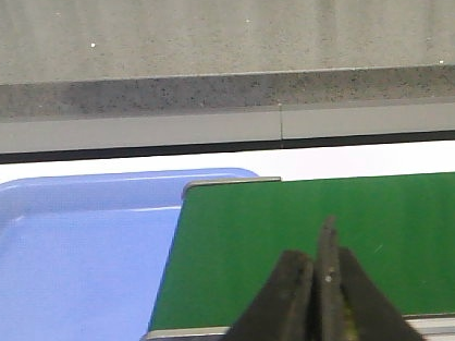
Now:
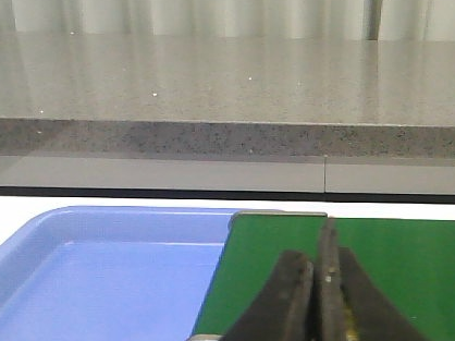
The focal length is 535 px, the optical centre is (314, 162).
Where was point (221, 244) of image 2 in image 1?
[178, 207]
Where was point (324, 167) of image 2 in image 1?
[279, 114]
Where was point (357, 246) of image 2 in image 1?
[311, 212]
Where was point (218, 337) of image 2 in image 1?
[173, 329]
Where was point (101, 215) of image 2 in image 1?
[49, 187]
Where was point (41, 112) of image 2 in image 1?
out of view
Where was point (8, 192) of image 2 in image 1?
out of view
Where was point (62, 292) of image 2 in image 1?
[18, 274]
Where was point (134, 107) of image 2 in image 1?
[71, 63]
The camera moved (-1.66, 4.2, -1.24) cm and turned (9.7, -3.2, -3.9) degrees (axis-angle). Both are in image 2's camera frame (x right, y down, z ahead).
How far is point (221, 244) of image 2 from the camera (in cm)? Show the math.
In image 1: (178, 207)
Lens distortion: small
Corrected for the turn = (178, 207) rotated by (-9.7, 3.2, 3.9) degrees = (200, 291)
Disparity in y = 291 − 244 = 47 px
Pixels from centre = 291 − 162 = 129 px
Depth = (focal length × move down − pixels from centre × move ahead) / disparity = (535 × 4.2 − 129 × (-1.24)) / 47 = (2247 − (-159.96)) / 47 = 2406.96 / 47 = 51.2 cm
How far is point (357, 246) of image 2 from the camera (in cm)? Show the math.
In image 1: (311, 212)
Lens distortion: small
Corrected for the turn = (311, 212) rotated by (-9.7, 3.2, 3.9) degrees = (335, 307)
Disparity in y = 307 − 246 = 61 px
Pixels from centre = 307 − 162 = 145 px
Depth = (focal length × move down − pixels from centre × move ahead) / disparity = (535 × 4.2 − 145 × (-1.24)) / 61 = (2247 − (-179.8)) / 61 = 2426.8 / 61 = 39.8 cm
